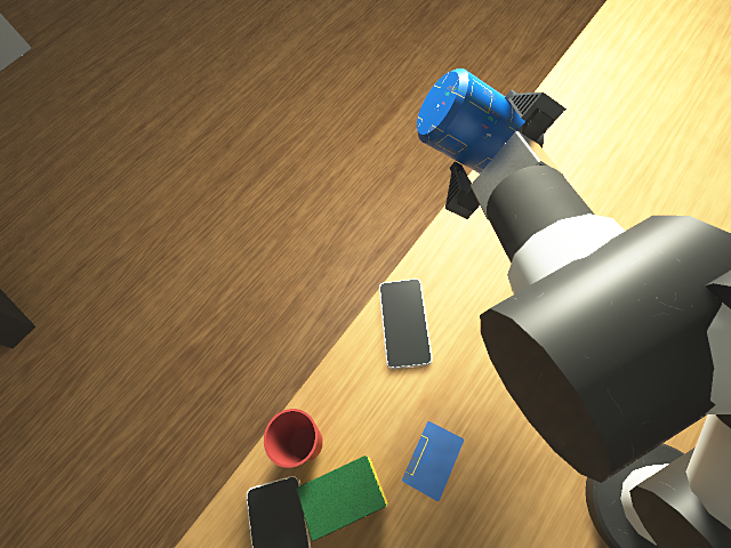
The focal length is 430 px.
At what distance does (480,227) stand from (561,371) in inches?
21.69

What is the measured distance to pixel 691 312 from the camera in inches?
8.20

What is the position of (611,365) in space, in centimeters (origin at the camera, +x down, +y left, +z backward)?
(4.3, -11.5, -20.2)

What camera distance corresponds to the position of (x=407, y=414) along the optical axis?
615 millimetres

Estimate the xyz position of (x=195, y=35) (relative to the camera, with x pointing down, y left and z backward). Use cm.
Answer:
(-120.5, 85.8, -220.1)

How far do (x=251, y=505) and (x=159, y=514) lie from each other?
0.87m

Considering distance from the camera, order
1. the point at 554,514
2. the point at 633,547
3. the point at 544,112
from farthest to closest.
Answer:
the point at 554,514
the point at 633,547
the point at 544,112

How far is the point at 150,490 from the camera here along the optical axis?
49.84 inches

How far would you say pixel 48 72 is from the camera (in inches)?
87.65

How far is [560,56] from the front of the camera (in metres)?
1.81

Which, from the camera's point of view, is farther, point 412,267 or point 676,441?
point 412,267

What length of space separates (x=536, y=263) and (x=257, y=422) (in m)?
1.21

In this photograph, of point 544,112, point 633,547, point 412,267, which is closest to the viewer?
point 544,112

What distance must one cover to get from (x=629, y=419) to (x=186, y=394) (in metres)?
1.40

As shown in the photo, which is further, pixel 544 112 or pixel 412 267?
pixel 412 267

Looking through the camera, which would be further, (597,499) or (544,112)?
(597,499)

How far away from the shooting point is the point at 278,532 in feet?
1.85

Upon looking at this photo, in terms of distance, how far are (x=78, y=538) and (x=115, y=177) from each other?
1328mm

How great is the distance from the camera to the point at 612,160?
0.76 metres

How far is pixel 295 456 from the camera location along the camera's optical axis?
1.983 feet

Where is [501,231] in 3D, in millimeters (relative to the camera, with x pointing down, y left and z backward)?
(-33, -105, -334)

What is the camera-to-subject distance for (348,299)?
145.1 centimetres

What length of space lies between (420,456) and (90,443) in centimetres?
123.2
